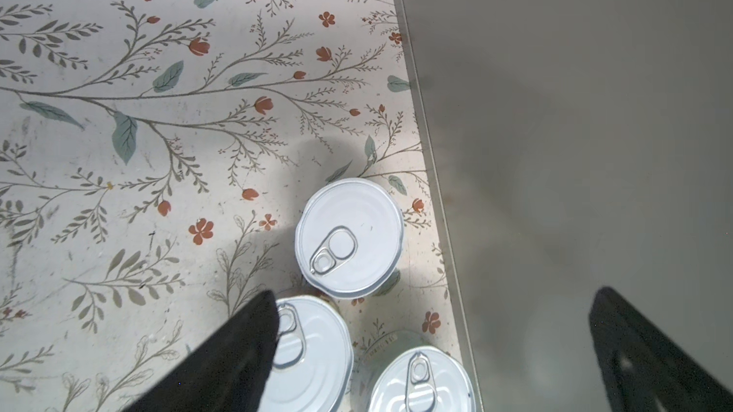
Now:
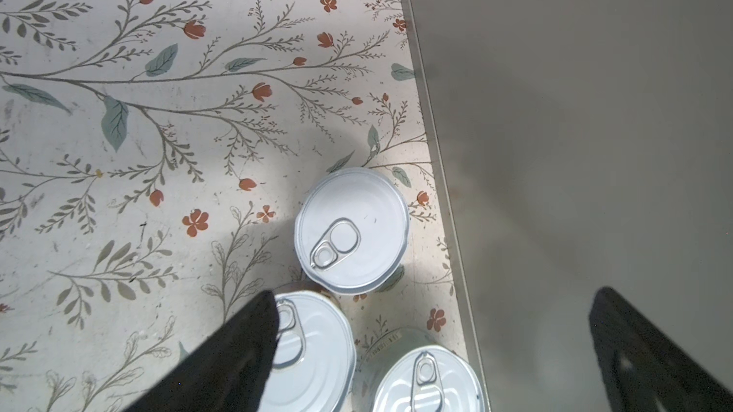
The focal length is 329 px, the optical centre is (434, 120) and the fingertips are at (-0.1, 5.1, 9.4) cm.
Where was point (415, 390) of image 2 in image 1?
[409, 388]
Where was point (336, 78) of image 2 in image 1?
[335, 90]
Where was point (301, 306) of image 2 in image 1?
[302, 310]
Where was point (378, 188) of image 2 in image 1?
[374, 197]
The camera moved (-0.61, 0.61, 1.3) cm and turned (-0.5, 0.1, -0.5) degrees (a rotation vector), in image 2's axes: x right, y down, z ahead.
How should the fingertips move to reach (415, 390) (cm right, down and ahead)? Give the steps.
In image 1: (409, 388)
Lens distortion: small
Corrected for the turn = (409, 388) rotated by (0.5, -0.1, 0.5) degrees = (406, 383)
Shift in x = 406 − 415 = -9 px, too small to triangulate
Depth by eye ≈ 20.0 cm
Right of the camera ≈ -1.2 cm
Down from the camera ≈ 15.4 cm
Offset = (right, down, depth) − fingertips = (-1.2, 15.4, 20.0) − (-0.1, 5.1, 9.4) = (-1.1, 10.3, 10.6) cm
Between the fingers? no
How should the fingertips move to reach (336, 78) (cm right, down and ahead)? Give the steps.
In image 1: (335, 90)
Lens distortion: small
Corrected for the turn = (335, 90) rotated by (0.5, -0.1, 0.5) degrees = (335, 86)
Shift in y = 86 − 78 = 8 px, too small to triangulate
Depth by eye ≈ 31.0 cm
Right of the camera ≈ -9.3 cm
Down from the camera ≈ -3.7 cm
Offset = (right, down, depth) − fingertips = (-9.3, -3.7, 31.0) − (-0.1, 5.1, 9.4) = (-9.2, -8.8, 21.6) cm
Between the fingers? no
